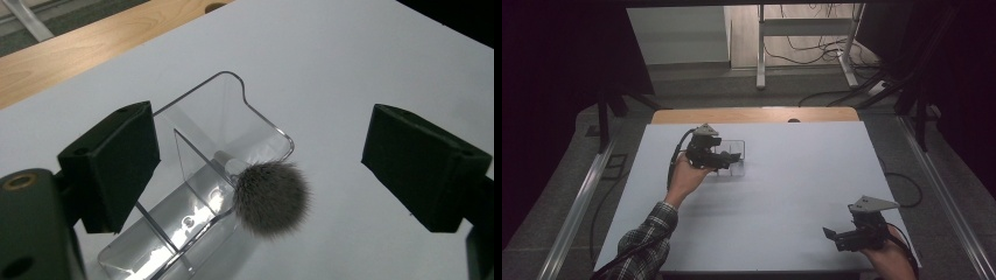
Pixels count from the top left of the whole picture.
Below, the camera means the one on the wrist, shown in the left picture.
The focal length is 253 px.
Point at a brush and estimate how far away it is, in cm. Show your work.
Location: (272, 197)
Edge pixels: (233, 200), (302, 174)
Apparent size = √((302 - 233)² + (200 - 174)²) = 74 px
True size ≈ 2.5 cm
Distance = focal length × true size / apparent size = 253 × 2.5 / 74 = 8.5 cm
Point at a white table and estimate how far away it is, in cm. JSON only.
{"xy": [362, 70], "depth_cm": 32.2}
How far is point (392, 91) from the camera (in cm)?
30.8
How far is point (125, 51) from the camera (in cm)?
29.0
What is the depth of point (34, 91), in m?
0.268
